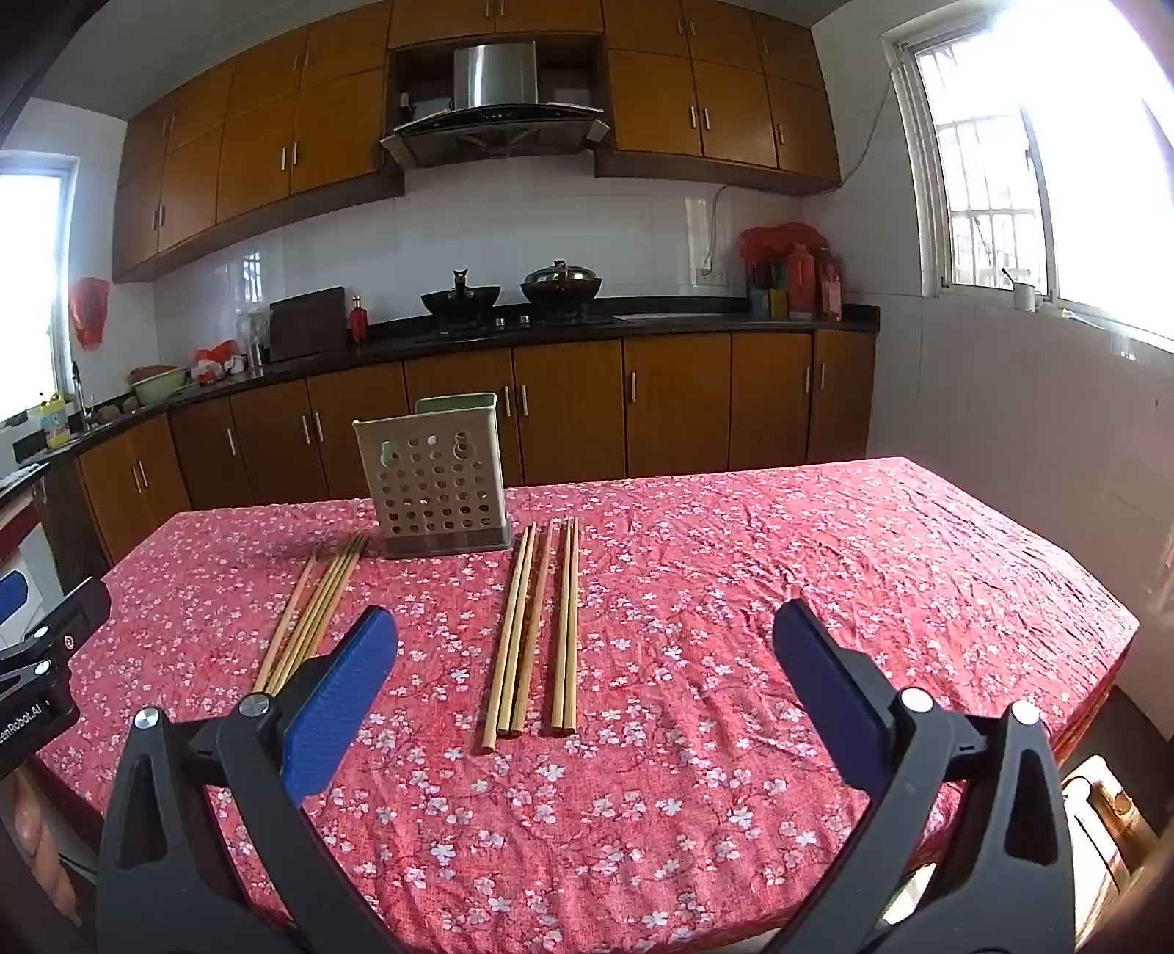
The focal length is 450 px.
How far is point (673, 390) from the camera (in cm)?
161.4
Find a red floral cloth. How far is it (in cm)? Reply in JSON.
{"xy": [695, 809], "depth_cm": 18.0}
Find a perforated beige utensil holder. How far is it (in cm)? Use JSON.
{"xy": [434, 461], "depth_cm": 39.7}
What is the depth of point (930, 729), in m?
0.050
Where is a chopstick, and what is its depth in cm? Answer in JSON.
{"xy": [291, 604], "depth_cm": 34.0}
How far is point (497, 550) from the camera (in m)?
0.440
